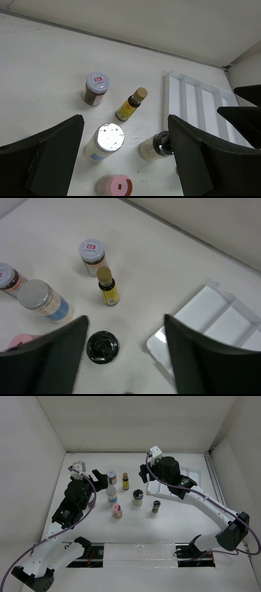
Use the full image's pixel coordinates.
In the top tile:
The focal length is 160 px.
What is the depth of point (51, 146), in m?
0.09
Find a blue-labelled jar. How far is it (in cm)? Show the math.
Pixel: (109, 139)
Endpoints: (94, 133), (113, 152)
Span in the image = sqrt((113 - 94)^2 + (152 - 133)^2) = 27 px
Real span: about 5.1 cm
Distance = focal length * real span / span in the image = 160 * 5.1 / 27 = 30.2 cm
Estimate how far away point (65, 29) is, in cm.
57.8
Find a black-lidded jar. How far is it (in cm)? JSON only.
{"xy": [161, 144], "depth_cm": 38.4}
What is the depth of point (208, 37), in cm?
70.9
